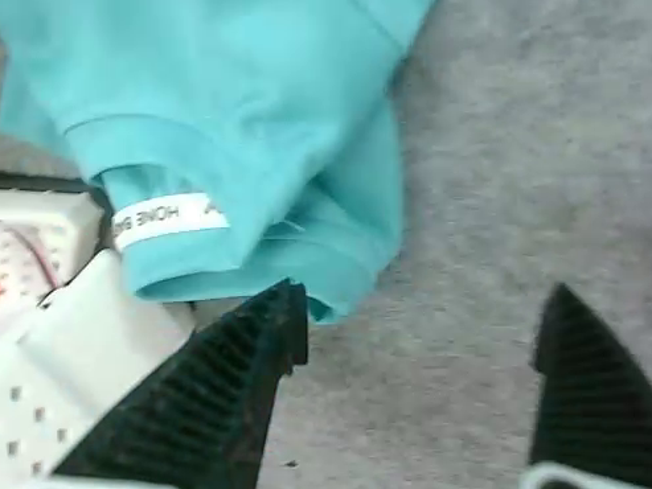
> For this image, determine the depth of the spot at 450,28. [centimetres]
15.0 cm
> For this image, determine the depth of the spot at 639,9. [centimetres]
13.7 cm
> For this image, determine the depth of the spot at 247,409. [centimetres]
9.9 cm
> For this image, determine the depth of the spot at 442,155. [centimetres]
17.2 cm
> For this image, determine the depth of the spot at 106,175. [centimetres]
18.5 cm
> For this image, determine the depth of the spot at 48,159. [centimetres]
21.0 cm
